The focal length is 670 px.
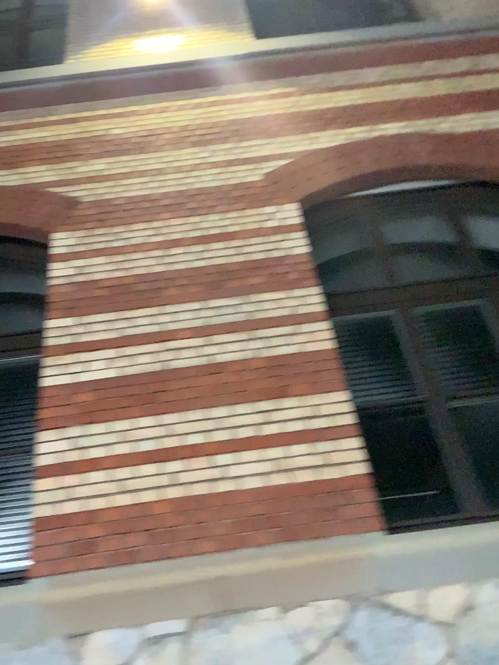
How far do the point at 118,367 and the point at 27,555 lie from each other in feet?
3.64

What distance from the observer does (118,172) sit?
489 cm

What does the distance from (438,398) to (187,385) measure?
1471 mm

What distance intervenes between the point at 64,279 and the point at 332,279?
1.74 meters

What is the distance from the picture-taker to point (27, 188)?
4795mm

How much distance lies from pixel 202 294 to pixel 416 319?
1388 mm

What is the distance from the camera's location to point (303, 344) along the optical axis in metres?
3.85

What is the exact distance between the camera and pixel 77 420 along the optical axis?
11.7 ft

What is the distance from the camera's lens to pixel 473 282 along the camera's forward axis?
4.47 meters

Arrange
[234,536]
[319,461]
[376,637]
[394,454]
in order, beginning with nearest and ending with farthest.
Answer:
[376,637] → [234,536] → [319,461] → [394,454]

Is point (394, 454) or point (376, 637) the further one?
point (394, 454)

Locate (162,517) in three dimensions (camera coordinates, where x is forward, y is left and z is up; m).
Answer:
(3.19, 0.42, -0.89)

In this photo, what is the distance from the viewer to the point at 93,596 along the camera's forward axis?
2.87 metres

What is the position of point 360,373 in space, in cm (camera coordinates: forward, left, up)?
(410, -68, -25)

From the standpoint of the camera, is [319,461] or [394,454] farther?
[394,454]

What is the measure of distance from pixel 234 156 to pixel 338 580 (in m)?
3.21

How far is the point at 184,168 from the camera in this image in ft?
16.1

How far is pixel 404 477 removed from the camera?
11.8 ft

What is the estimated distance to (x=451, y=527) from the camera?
3.10 m

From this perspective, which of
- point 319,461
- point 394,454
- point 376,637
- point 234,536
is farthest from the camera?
point 394,454

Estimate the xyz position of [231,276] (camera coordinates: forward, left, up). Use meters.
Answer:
(4.21, 0.11, 0.36)

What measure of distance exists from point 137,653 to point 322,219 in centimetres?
313

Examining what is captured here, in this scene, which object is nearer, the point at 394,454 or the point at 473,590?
the point at 473,590
